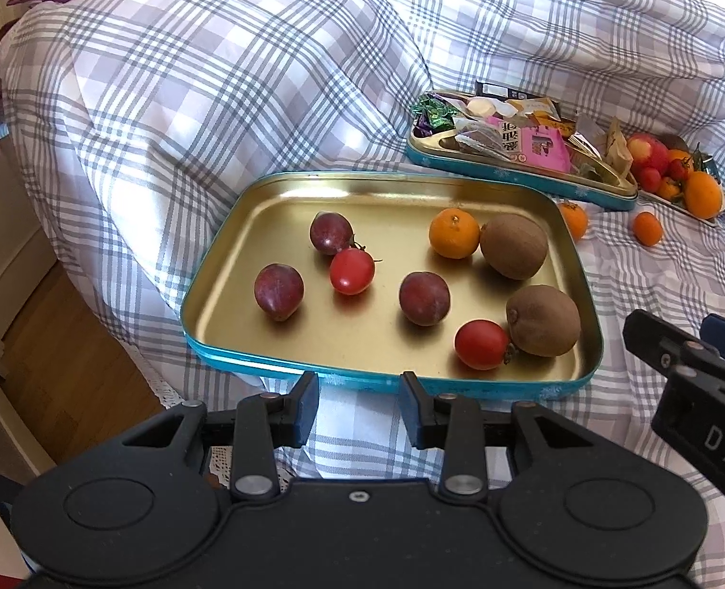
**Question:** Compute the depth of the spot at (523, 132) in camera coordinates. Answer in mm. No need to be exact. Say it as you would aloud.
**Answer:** three hundred fifty-eight millimetres

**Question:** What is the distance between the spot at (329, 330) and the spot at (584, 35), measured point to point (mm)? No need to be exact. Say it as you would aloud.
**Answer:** five hundred twenty millimetres

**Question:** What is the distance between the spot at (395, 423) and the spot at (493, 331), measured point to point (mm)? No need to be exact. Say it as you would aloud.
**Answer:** eighty-eight millimetres

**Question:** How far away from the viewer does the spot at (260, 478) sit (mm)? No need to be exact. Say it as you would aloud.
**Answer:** sixty-two millimetres

